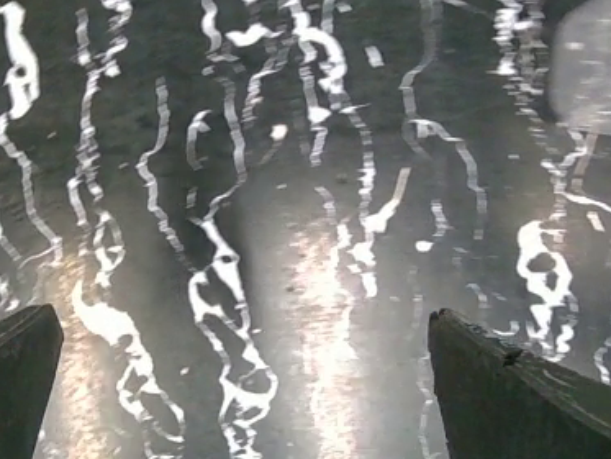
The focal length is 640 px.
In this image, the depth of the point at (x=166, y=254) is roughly 0.301 m.
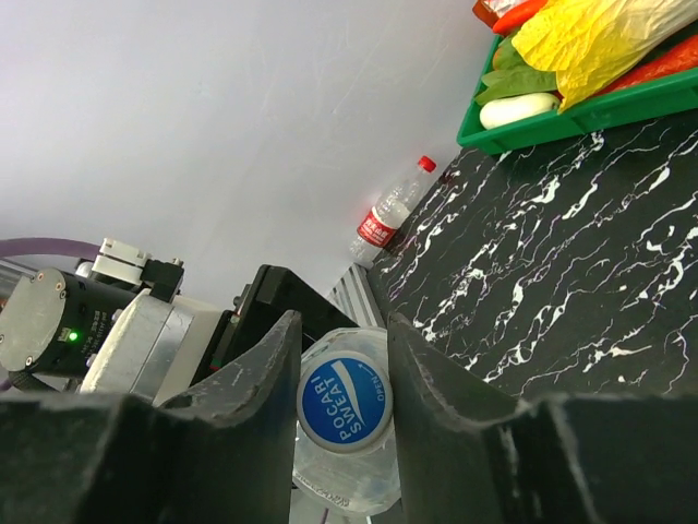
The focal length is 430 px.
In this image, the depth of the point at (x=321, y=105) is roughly 0.713 m.
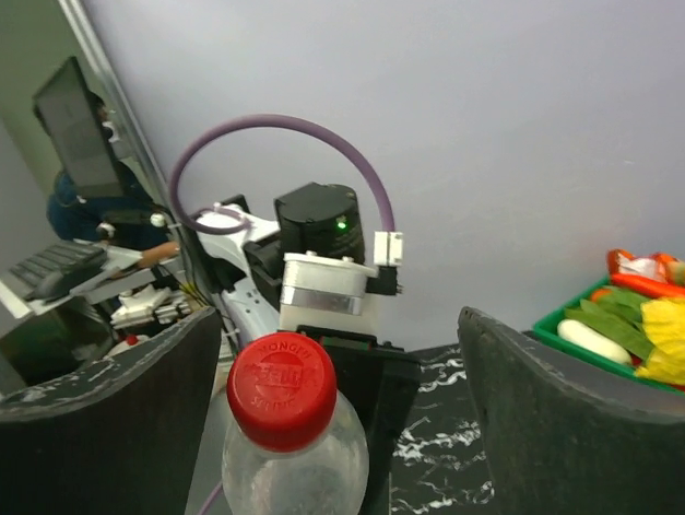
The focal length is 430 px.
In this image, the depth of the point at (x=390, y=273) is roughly 0.225 m.
